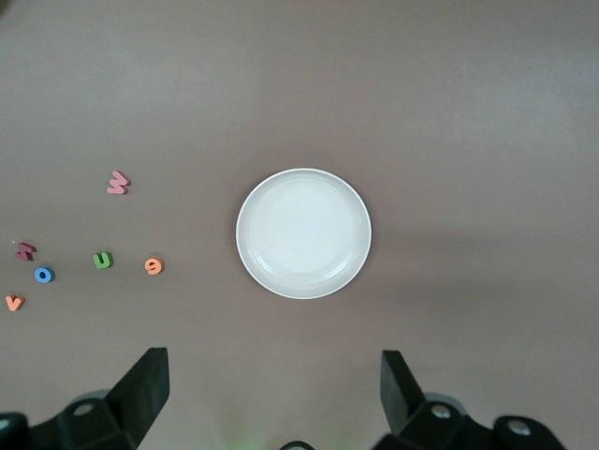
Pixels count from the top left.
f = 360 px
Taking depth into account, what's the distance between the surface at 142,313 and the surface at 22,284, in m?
0.196 meters

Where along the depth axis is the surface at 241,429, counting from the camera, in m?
0.639 meters

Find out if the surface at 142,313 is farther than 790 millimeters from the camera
no

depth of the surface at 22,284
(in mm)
578 millimeters

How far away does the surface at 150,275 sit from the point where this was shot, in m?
0.574 meters

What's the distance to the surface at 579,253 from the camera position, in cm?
56.2 centimeters

